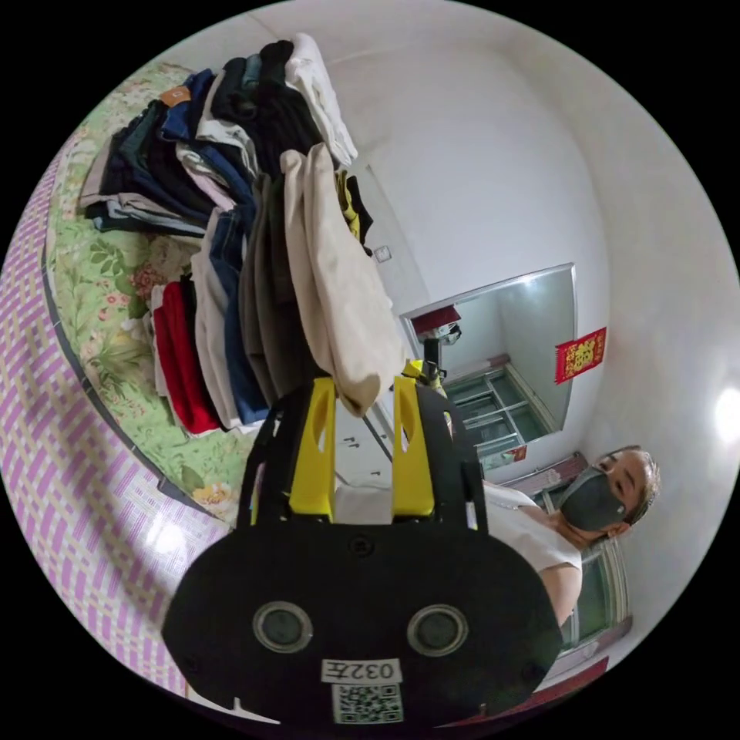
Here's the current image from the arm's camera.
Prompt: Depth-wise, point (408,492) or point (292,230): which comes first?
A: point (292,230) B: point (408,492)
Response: B

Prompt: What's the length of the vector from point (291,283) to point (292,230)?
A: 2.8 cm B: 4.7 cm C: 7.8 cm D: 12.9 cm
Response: B

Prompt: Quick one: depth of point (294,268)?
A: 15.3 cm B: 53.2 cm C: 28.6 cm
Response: A

